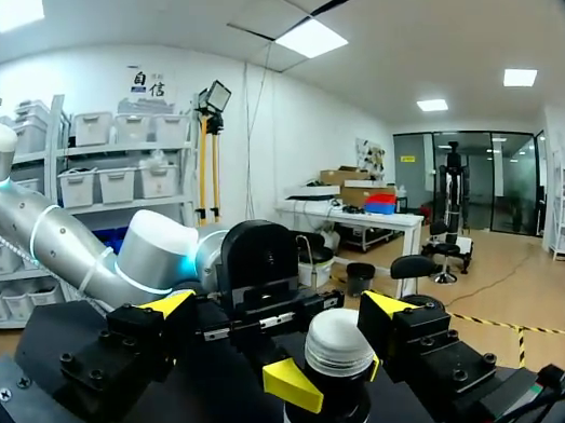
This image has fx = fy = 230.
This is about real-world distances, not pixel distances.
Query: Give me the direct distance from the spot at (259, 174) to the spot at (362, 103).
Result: ~257.0 cm
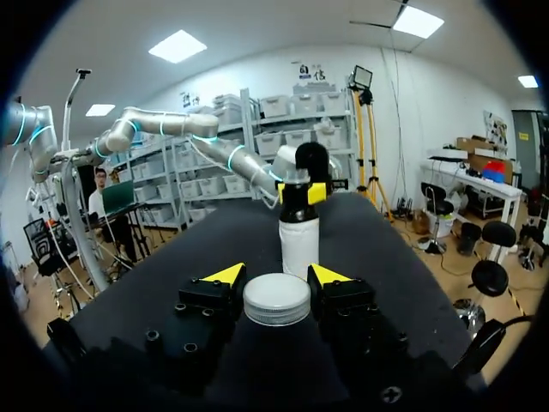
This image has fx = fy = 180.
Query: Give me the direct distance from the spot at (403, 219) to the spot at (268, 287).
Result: ~258.0 cm
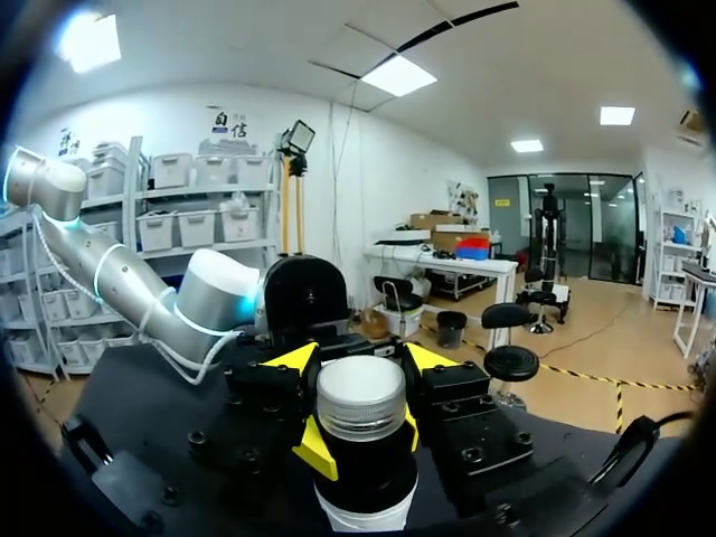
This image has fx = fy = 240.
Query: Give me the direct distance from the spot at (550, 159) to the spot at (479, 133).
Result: ~194.2 cm
